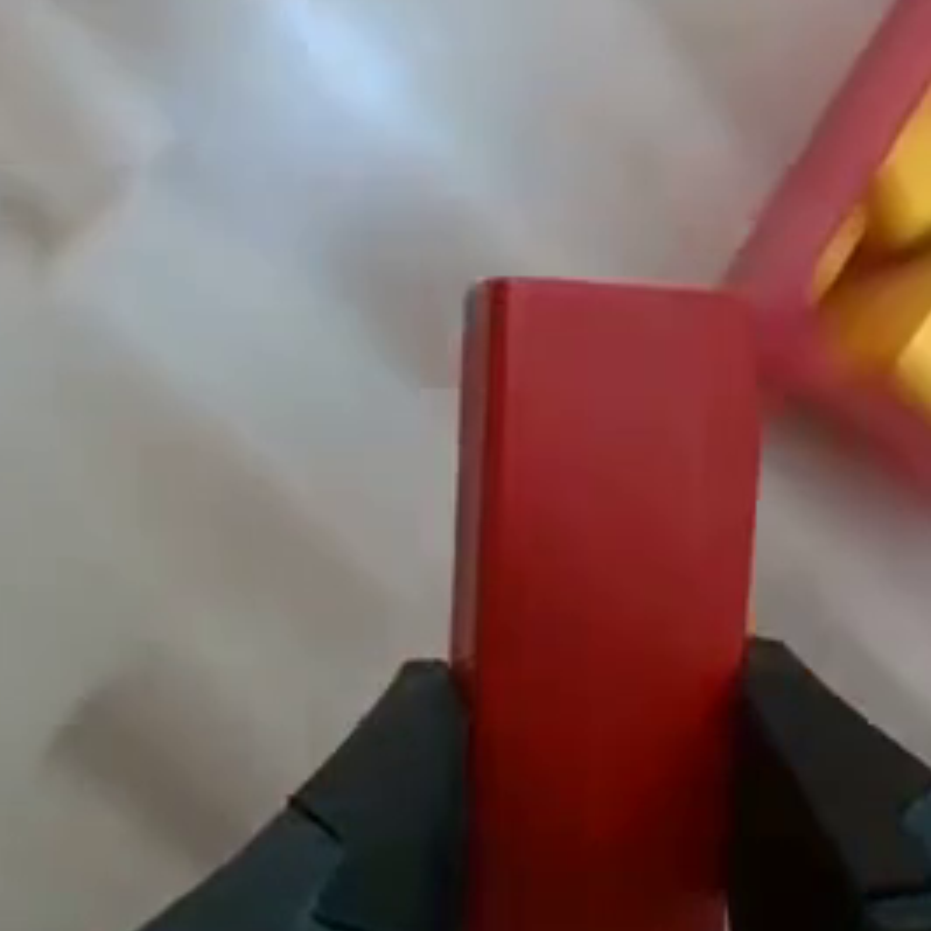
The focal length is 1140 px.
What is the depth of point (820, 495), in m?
0.316
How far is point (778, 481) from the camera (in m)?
0.314
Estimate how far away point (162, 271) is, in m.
0.277
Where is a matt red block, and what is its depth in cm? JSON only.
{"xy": [603, 691], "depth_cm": 9.3}
